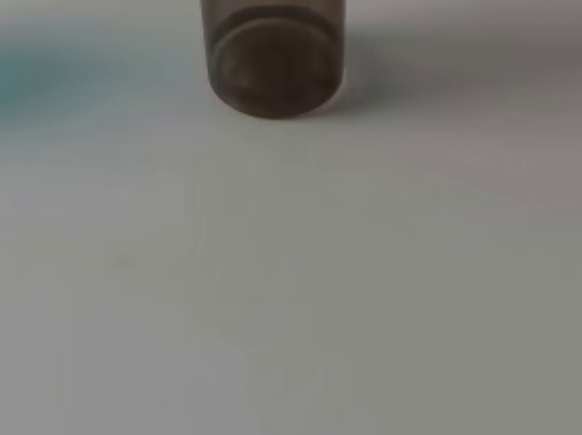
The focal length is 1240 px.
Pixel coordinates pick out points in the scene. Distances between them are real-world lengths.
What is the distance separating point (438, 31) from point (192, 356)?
0.658 feet

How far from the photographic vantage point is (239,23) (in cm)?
46.4

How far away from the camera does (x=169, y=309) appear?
42.0 centimetres

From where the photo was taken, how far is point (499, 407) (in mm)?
390

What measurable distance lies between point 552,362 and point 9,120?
232 millimetres

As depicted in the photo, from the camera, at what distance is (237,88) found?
0.486 m

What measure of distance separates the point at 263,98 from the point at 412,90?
0.062 meters

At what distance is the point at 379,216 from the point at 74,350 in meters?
0.121

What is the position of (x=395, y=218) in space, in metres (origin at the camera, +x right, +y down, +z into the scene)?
(0.038, 0.000, 0.451)

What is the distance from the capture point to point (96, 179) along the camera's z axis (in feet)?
1.529

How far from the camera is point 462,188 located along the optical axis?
0.462m

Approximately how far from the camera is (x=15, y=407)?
1.284 ft

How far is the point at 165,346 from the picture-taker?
1.340 ft

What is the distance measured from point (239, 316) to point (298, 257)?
0.112 feet

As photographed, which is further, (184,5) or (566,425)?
(184,5)

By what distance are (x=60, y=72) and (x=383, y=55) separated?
0.134 m

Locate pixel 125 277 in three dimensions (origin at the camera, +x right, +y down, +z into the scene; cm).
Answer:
(-5.8, 2.1, 43.1)

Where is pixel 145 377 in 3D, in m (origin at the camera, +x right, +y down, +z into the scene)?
(-0.047, 0.052, 0.399)

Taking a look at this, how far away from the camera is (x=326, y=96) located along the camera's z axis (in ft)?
1.621
